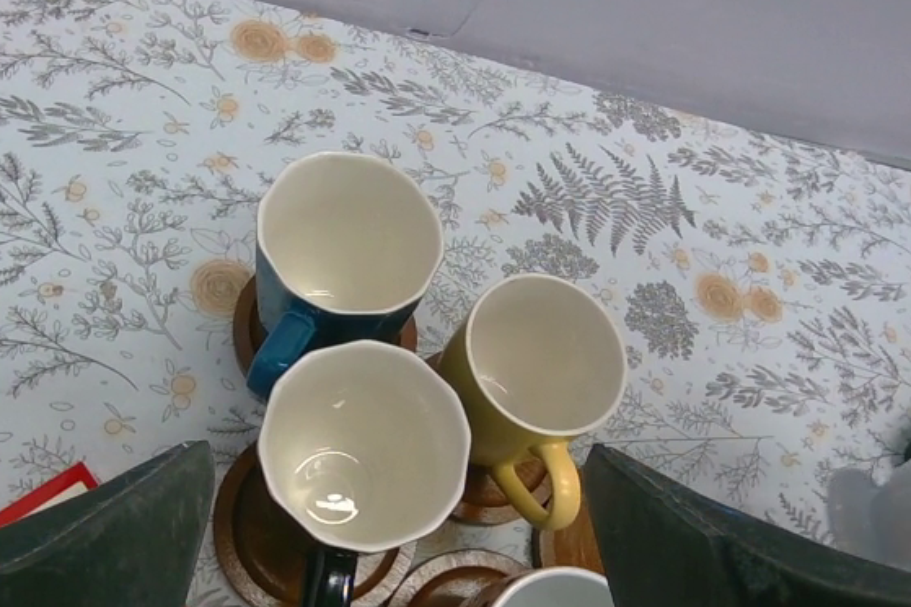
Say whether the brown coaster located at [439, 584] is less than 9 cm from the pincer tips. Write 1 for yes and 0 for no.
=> 0
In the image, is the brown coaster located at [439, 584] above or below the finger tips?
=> The brown coaster located at [439, 584] appears below the finger tips in the image.
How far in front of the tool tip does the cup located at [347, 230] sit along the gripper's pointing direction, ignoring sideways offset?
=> Looks like 17.2 cm.
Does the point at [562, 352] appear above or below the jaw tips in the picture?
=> In the picture, the point at [562, 352] is above the jaw tips.
